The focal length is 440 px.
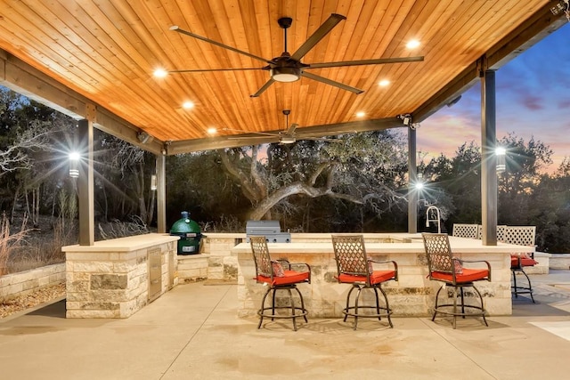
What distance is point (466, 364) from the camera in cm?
331

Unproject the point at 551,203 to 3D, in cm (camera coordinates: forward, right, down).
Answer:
(1408, 857, 43)

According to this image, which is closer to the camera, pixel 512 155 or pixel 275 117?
pixel 275 117

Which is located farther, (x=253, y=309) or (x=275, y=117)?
(x=275, y=117)

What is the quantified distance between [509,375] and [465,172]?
40.0 ft

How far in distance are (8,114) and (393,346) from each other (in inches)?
463

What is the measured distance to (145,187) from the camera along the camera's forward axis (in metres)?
14.2

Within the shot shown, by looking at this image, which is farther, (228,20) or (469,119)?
(469,119)

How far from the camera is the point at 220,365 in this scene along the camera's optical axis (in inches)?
133

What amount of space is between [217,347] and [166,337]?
64 centimetres

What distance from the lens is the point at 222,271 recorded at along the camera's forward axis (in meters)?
7.77

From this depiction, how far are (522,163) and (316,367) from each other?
44.5 ft

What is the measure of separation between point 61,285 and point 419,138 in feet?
39.4

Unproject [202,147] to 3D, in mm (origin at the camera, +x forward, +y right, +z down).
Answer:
(8336, -1567, -813)

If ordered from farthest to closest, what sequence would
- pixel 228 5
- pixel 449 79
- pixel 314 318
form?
pixel 449 79 > pixel 314 318 > pixel 228 5

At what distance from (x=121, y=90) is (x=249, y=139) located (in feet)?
10.8

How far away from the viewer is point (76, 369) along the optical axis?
3.32m

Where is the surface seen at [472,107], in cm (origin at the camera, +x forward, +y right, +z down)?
(1577, 675, -298)

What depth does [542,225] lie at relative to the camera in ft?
46.1

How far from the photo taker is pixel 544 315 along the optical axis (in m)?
4.83

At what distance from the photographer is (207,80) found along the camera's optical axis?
16.2 feet

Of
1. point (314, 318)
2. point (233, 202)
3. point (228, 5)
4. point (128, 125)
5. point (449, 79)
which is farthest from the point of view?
point (233, 202)

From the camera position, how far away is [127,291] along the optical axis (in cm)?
503
